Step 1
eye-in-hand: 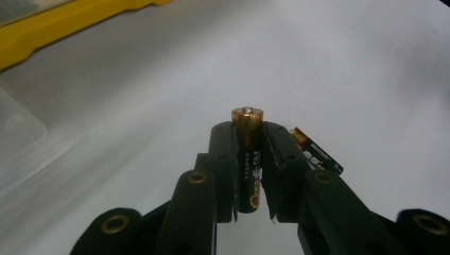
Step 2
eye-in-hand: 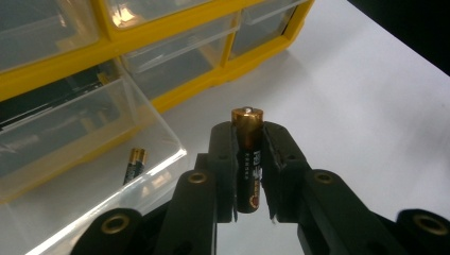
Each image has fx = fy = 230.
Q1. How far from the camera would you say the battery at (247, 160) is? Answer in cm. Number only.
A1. 9.2

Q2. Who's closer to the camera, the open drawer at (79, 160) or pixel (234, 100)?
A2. open drawer at (79, 160)

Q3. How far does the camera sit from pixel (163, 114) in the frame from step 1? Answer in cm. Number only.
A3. 17.7

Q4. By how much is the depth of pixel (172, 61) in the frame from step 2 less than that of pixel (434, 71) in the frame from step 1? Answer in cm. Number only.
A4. 6.3

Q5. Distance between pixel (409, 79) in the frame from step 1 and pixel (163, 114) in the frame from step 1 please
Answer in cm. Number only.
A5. 27.4

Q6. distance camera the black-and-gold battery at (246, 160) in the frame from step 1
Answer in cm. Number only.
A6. 9.4

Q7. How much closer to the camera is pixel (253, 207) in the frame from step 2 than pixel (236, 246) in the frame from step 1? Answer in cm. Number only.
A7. 5.3

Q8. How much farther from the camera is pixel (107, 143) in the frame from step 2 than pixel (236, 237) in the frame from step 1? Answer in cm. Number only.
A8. 6.7

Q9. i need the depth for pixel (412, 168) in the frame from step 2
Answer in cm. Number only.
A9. 30.5

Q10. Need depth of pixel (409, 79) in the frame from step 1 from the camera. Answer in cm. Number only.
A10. 26.1

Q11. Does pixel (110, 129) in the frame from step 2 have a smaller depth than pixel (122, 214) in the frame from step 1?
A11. no

